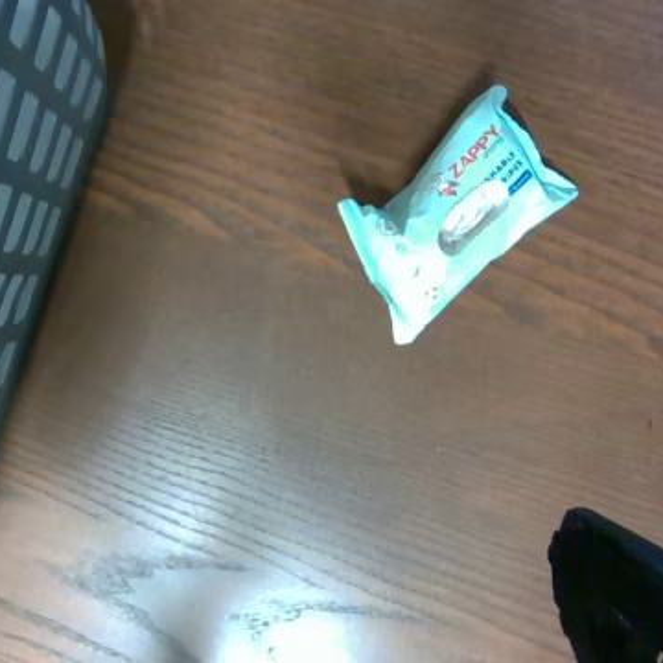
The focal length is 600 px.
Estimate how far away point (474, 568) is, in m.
0.342
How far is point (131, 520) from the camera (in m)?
0.356
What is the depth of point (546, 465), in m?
0.337
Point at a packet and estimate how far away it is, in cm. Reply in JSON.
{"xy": [488, 190], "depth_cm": 29.6}
